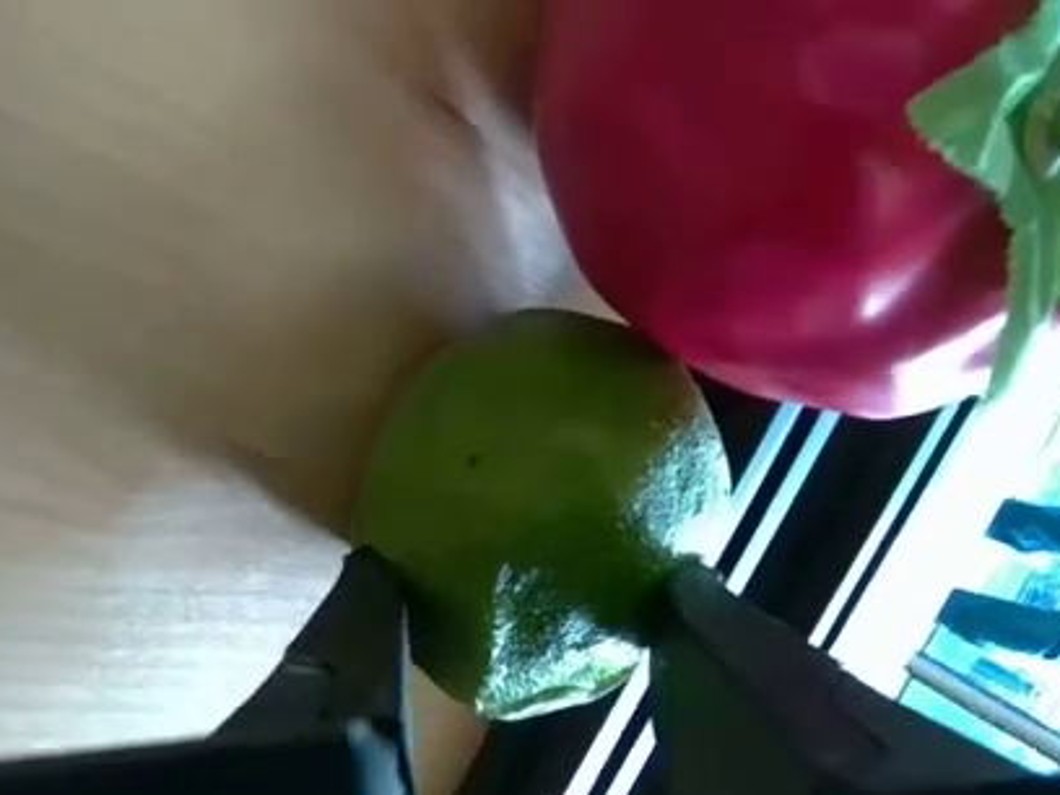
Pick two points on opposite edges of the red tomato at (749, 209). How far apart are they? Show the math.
Actual size ≈ 4.7 cm
Edges: (559, 209), (996, 209)
Apparent size = 996 − 559 = 437 px
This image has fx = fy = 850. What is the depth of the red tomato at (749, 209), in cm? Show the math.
Depth = focal length × actual size ÷ apparent size = 850 × 4.7 ÷ 437 = 9.1 cm
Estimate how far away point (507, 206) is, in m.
0.122
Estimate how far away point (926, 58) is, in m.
0.077
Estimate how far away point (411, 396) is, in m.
0.113
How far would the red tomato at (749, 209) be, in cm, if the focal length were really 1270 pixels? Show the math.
Depth = focal length × actual size ÷ apparent size = 1270 × 4.7 ÷ 437 = 13.7 cm
